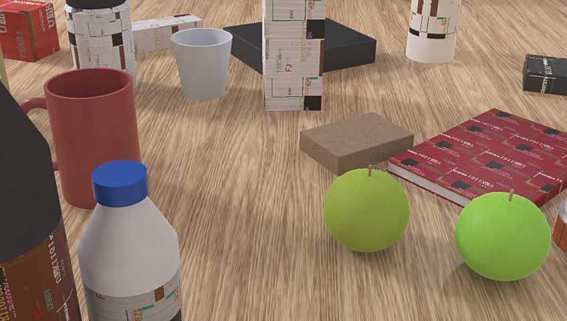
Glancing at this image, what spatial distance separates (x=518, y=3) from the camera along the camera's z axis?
1.317 metres

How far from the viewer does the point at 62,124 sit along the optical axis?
0.550 meters

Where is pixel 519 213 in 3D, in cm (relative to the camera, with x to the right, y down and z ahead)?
(18.2, 4.1, 47.5)

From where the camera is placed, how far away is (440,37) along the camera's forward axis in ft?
3.115

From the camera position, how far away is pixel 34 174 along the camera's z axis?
280mm

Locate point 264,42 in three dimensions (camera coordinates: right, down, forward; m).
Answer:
(-0.024, -0.147, 0.769)

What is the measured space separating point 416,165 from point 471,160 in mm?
62

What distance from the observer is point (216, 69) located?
0.805m

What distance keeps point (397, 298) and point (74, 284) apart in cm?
25.6

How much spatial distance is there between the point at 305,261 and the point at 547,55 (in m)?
0.695

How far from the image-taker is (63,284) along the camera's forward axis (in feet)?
1.040

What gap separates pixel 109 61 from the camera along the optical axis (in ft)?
2.615

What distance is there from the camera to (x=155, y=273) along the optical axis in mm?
346

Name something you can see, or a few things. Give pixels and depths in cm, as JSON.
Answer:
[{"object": "bottle", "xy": [129, 251], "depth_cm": 33.7}, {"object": "mug", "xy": [89, 126], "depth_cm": 54.8}, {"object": "book", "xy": [488, 160], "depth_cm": 66.2}, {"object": "cup", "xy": [202, 61], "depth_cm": 79.1}]

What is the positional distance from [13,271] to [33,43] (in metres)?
0.735

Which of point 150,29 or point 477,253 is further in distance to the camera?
point 150,29

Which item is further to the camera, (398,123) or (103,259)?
(398,123)

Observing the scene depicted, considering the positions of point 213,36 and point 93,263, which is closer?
point 93,263
